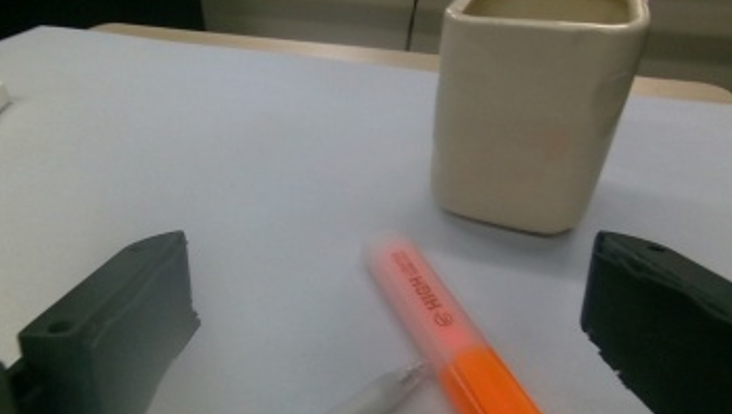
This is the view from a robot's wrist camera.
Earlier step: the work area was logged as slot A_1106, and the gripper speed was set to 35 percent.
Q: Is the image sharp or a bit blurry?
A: It is a bit soft and blurry overall.
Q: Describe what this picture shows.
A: A gripper's two dark jaws are open over a pale tabletop with an orange highlighter, part of a whitish pen-like object and a cream square cup.
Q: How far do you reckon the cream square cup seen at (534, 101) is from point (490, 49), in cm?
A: Approximately 2.9 centimetres.
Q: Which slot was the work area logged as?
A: The work area was logged as slot A_1106.
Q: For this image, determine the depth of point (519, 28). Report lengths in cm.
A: Depth: 18.3 centimetres.
